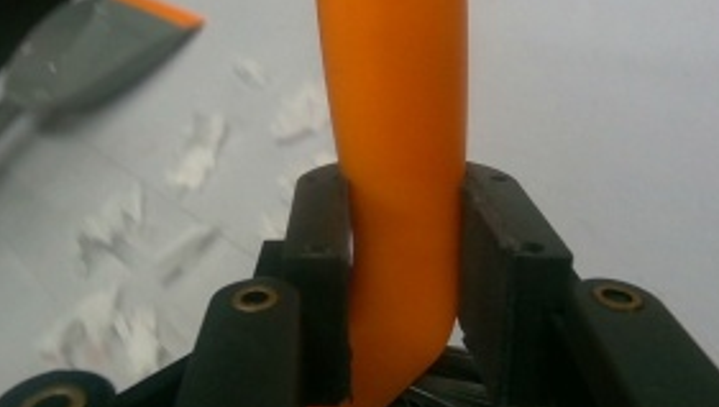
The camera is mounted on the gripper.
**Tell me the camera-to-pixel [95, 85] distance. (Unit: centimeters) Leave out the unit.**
43.3

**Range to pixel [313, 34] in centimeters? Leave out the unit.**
37.6

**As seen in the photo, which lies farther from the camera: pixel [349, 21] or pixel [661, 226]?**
pixel [661, 226]

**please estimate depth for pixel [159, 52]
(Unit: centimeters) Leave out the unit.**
45.2

